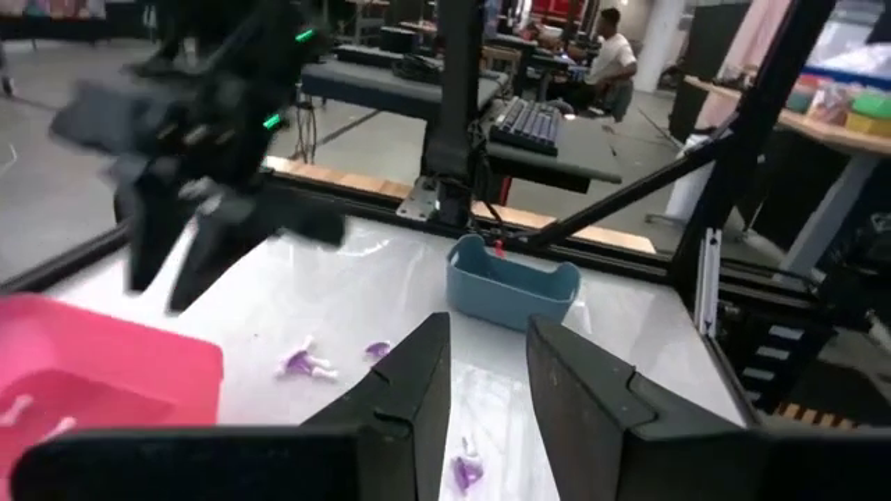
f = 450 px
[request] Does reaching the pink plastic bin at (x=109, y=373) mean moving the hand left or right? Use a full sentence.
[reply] Relative to the end effector, the pink plastic bin at (x=109, y=373) falls on the left.
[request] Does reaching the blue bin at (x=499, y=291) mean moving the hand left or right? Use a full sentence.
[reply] Relative to the end effector, the blue bin at (x=499, y=291) falls on the right.
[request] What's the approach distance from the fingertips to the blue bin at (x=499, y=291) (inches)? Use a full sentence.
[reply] Measured along the approach axis, the fingertips are short of the blue bin at (x=499, y=291) by 14.1 inches.
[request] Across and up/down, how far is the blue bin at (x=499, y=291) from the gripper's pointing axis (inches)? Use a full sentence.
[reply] Aligning the claw with the blue bin at (x=499, y=291) in the gripper frame takes 1.7 inches to the right and 6.0 inches down.
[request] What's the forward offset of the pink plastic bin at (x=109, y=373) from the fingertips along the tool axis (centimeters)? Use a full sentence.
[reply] For the fingertips to be even with the pink plastic bin at (x=109, y=373), the arm must advance 21.0 centimeters.
